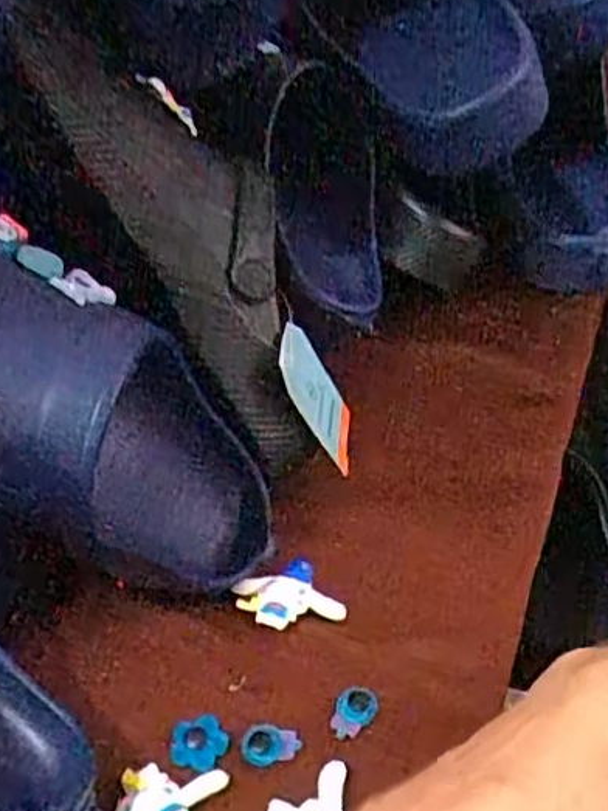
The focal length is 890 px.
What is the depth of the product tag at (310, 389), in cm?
47.5
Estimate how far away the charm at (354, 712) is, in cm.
41.1
